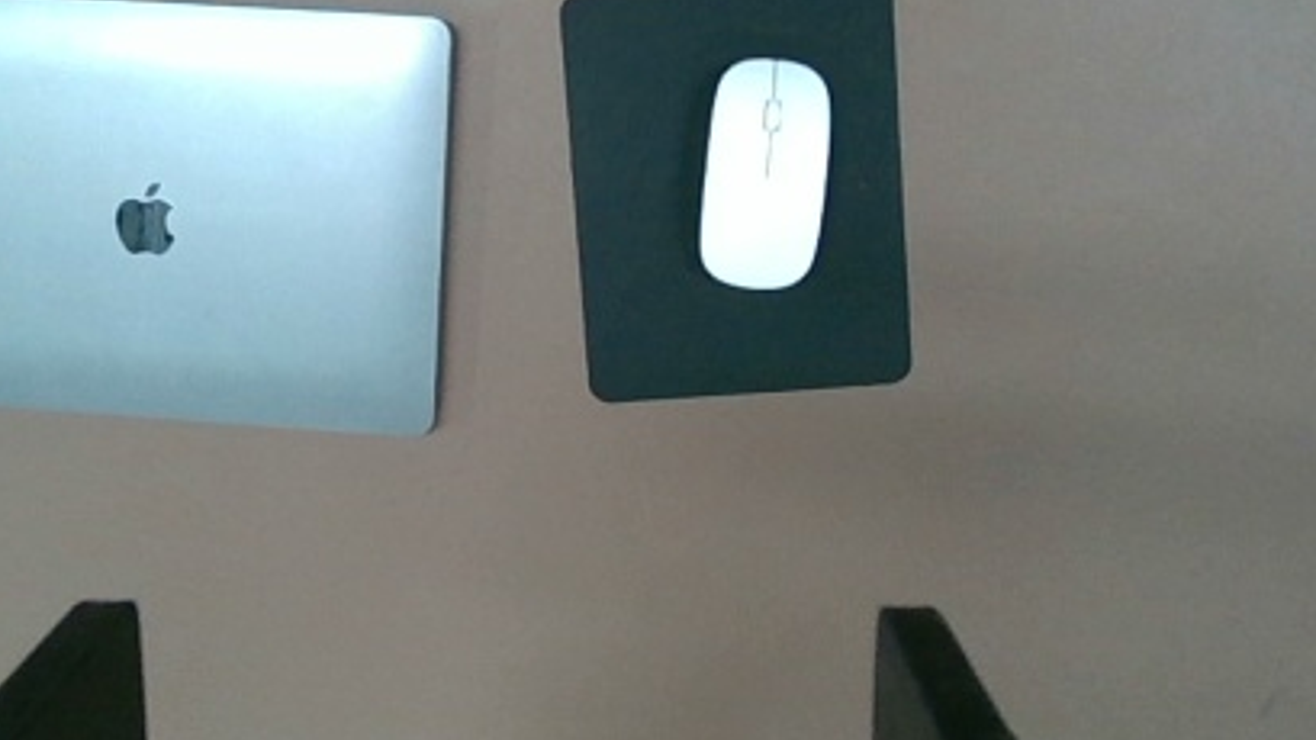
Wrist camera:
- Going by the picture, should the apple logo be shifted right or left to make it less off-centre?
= right
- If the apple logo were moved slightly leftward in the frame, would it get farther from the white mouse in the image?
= yes
